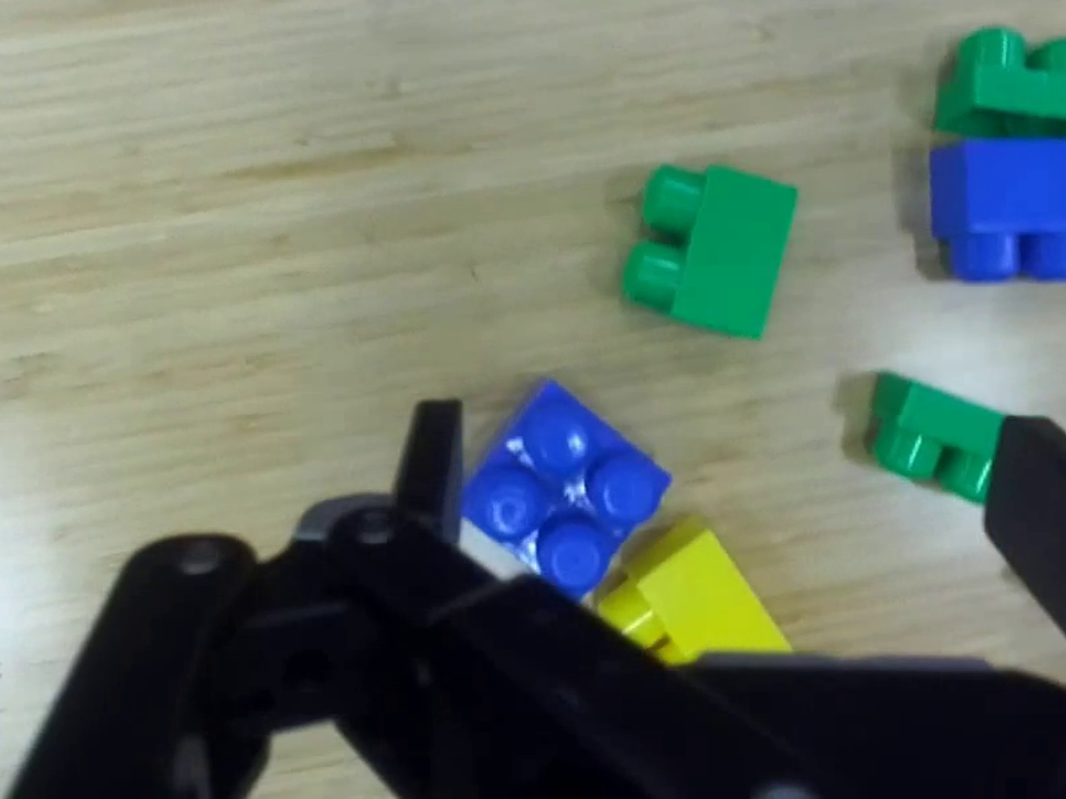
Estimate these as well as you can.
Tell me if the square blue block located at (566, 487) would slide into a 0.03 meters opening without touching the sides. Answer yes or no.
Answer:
No
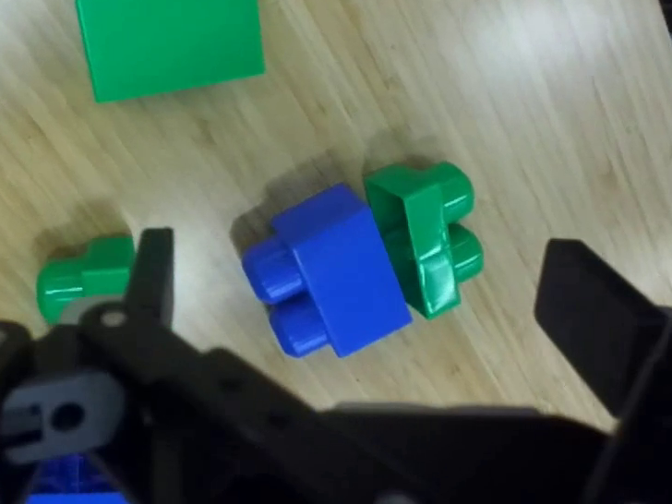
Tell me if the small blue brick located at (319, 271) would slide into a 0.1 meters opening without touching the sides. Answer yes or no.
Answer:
Yes
